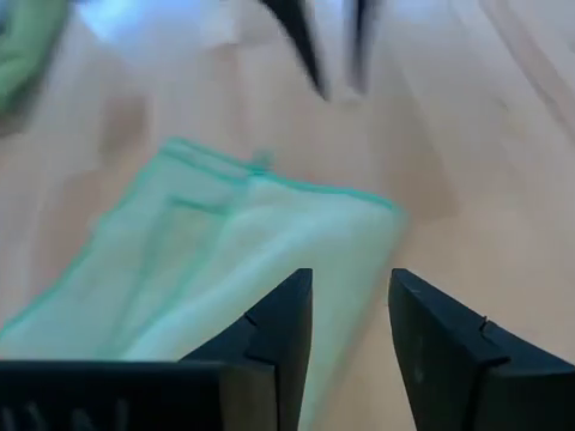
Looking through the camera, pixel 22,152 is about 38.2 cm away.
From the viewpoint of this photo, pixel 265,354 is 6.1 cm away.
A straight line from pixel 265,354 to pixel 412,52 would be 34.5 cm long.
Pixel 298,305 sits 7.9 cm from the camera.
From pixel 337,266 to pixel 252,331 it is 19.9 cm.
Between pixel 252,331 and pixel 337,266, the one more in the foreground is pixel 252,331.
